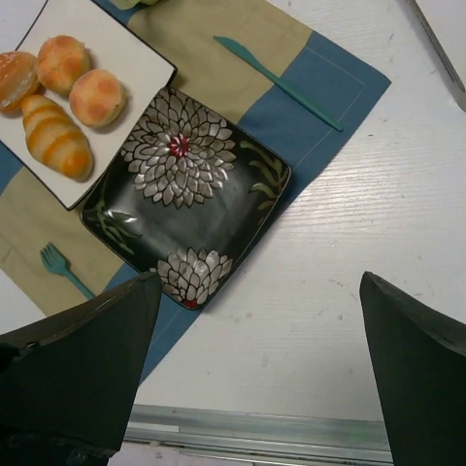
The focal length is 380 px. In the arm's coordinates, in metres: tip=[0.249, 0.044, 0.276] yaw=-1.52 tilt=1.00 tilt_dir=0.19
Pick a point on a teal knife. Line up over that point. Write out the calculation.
Teal knife: at (233, 46)
Going straight down, the gripper lands at: (325, 277)
Error right in the picture ≈ -0.103 m
Error up in the picture ≈ 0.268 m
Picture right, in the arm's axes = (cos(yaw), sin(yaw)) = (cos(-1.52), sin(-1.52)) = (0.051, -0.999)
Picture up, in the arm's axes = (-sin(yaw), cos(yaw)) = (0.999, 0.051)
Move = error right × picture right + error up × picture up = -0.103 × (0.051, -0.999) + 0.268 × (0.999, 0.051) = (0.262, 0.117) m
Goal = tip + move = (0.249, 0.044) + (0.262, 0.117) = (0.511, 0.161) m
Length of the move = √(0.262² + 0.117²) = 0.287 m
Already lined up (within 0.02 m)? 0.287 ≥ 0.02, so no
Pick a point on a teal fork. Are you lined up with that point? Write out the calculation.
Teal fork: at (54, 261)
Going straight down, the gripper lands at: (325, 277)
Error right in the picture ≈ -0.336 m
Error up in the picture ≈ 0.017 m
Picture right, in the arm's axes = (cos(yaw), sin(yaw)) = (cos(-1.52), sin(-1.52)) = (0.051, -0.999)
Picture up, in the arm's axes = (-sin(yaw), cos(yaw)) = (0.999, 0.051)
Move = error right × picture right + error up × picture up = -0.336 × (0.051, -0.999) + 0.017 × (0.999, 0.051) = (0.000, 0.337) m
Goal = tip + move = (0.249, 0.044) + (0.000, 0.337) = (0.249, 0.381) m
Length of the move = √(0.000² + 0.337²) = 0.337 m
Lined up (within 0.02 m)? 0.337 ≥ 0.02, so no
